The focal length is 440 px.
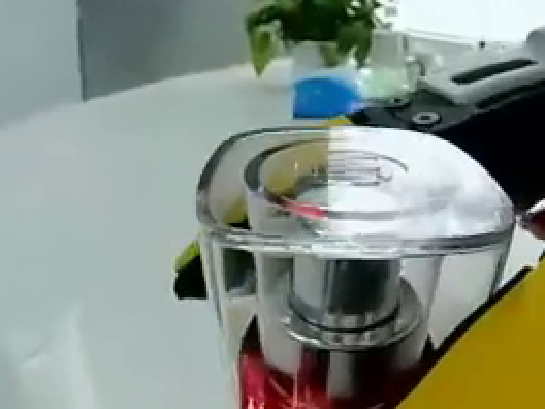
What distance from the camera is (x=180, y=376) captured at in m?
0.232

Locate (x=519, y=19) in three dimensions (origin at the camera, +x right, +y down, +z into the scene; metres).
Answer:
(1.253, -1.048, 1.933)

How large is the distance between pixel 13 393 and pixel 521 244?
1.394 ft

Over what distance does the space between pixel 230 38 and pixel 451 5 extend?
1474 millimetres

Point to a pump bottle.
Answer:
(333, 397)

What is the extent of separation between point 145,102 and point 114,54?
2.803 metres

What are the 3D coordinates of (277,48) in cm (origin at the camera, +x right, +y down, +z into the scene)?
(0.4, -41.8, 112.5)

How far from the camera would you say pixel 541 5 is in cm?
183.0

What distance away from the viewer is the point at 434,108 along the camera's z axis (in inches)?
3.67

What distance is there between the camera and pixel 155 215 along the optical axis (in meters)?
0.428

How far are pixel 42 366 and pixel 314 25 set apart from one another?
38.14 inches

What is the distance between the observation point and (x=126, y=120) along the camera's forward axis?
0.845m

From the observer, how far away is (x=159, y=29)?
314.1cm

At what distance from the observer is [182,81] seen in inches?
52.62

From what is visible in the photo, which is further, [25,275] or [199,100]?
[199,100]

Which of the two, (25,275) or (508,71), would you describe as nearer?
(508,71)

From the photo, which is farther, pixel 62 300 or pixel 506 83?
pixel 62 300

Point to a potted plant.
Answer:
[316,11]

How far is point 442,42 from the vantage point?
7.189ft
